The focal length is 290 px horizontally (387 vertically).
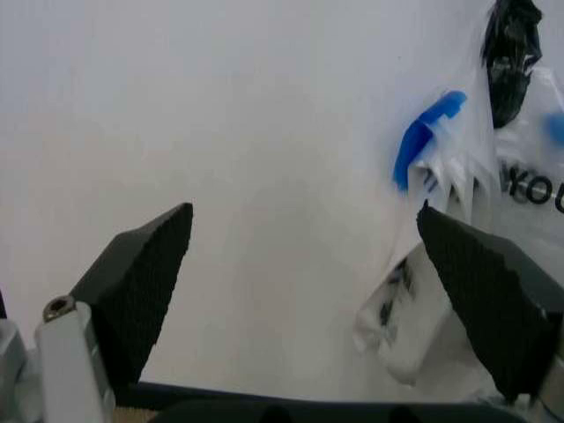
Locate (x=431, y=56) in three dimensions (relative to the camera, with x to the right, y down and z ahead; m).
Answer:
(0.215, -0.169, 0.411)

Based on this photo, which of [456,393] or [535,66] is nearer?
[535,66]

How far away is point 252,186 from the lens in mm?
466

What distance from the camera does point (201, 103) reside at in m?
0.432

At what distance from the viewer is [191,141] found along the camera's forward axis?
1.467 feet

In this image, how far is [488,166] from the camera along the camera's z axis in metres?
0.334

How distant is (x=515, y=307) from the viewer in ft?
0.258

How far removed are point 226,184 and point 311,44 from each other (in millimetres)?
204

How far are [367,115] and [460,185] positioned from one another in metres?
0.150

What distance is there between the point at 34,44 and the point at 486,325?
22.43 inches

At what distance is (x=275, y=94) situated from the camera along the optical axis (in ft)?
1.401

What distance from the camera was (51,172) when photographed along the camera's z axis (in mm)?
462

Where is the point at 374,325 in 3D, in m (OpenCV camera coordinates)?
(0.161, 0.145, 0.495)

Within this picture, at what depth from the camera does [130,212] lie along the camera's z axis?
0.479m

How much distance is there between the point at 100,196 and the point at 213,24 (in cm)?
28.1

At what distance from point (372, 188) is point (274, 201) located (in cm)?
15.9

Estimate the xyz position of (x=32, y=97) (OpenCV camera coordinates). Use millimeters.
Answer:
(-378, -132, 431)

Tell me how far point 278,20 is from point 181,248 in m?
0.356

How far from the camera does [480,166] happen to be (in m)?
0.335
